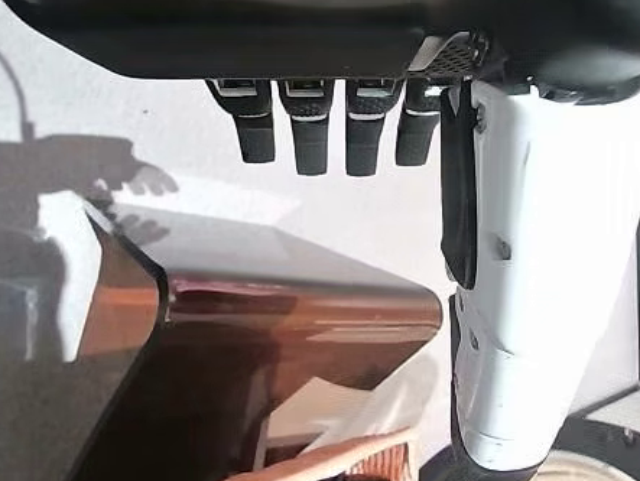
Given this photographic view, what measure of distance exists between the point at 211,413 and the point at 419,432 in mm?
658

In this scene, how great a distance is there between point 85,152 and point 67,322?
0.207 meters

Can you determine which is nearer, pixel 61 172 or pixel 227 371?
pixel 227 371

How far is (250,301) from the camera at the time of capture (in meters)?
0.318

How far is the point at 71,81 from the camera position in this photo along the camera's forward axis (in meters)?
0.568

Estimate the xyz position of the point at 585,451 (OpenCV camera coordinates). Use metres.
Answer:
(0.288, 0.228, 0.515)

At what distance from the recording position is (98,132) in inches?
23.18

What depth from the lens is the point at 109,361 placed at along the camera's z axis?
614 millimetres

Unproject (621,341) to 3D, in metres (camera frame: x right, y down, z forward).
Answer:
(0.904, 0.302, 1.393)

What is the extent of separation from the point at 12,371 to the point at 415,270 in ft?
2.109

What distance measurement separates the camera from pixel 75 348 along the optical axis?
0.595 m

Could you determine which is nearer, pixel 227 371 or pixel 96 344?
pixel 227 371

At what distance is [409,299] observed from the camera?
0.419 meters

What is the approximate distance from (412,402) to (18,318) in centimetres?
67.2

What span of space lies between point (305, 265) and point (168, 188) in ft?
1.007

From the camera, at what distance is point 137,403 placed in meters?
0.342

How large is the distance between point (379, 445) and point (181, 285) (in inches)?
7.00

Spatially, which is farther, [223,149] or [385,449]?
[223,149]

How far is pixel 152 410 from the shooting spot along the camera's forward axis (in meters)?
0.353

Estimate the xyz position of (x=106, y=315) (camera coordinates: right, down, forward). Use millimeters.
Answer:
(-267, 92, 609)

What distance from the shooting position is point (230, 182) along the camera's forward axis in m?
0.691
